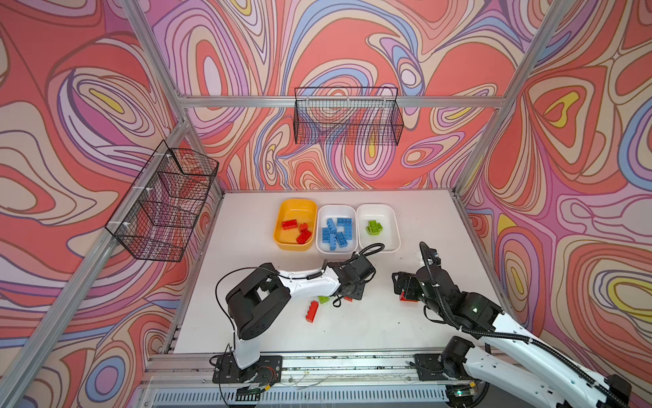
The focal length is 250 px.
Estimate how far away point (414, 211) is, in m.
1.172
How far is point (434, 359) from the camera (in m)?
0.759
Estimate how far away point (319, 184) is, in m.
1.269
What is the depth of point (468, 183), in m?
1.216
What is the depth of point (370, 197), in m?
1.255
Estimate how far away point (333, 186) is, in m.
1.282
